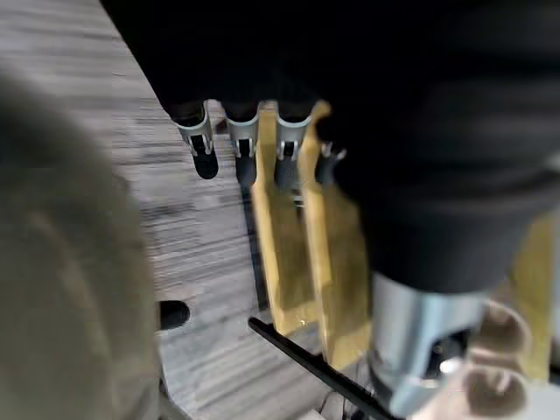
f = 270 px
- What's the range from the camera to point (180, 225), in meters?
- About 0.663 m
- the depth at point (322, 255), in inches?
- About 20.8 in
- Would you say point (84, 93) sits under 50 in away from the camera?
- Yes
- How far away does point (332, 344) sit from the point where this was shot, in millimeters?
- About 552 mm
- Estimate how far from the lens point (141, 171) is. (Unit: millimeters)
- About 608 mm
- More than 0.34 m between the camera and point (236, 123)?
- No
